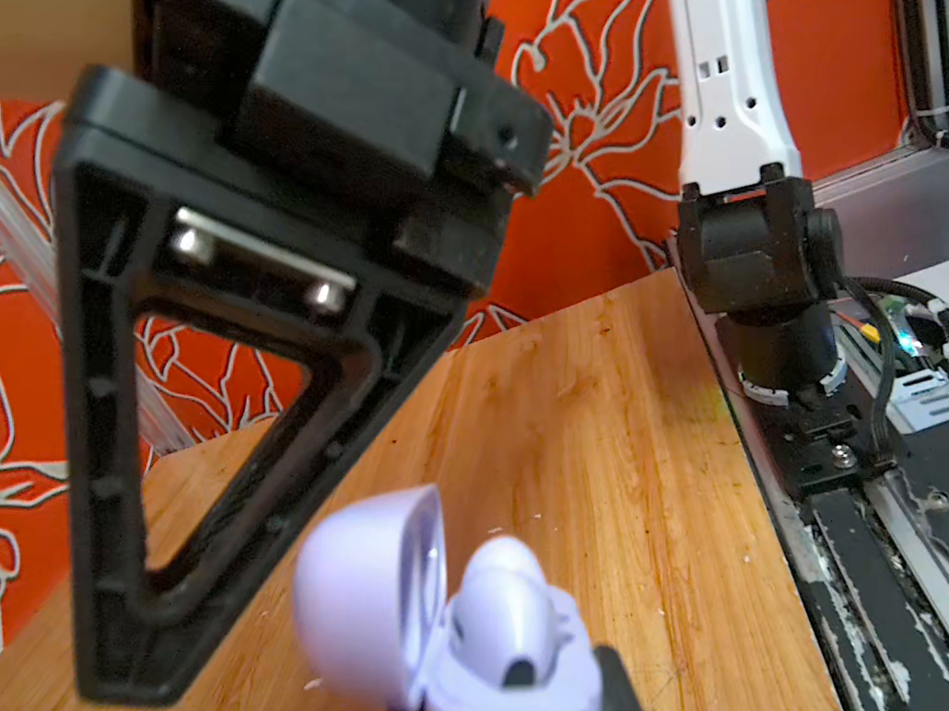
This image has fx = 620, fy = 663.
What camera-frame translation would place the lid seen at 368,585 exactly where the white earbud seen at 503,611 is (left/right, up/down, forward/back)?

Right by 1.5 cm; down by 0.4 cm; forward by 0.2 cm

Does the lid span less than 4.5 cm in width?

Yes

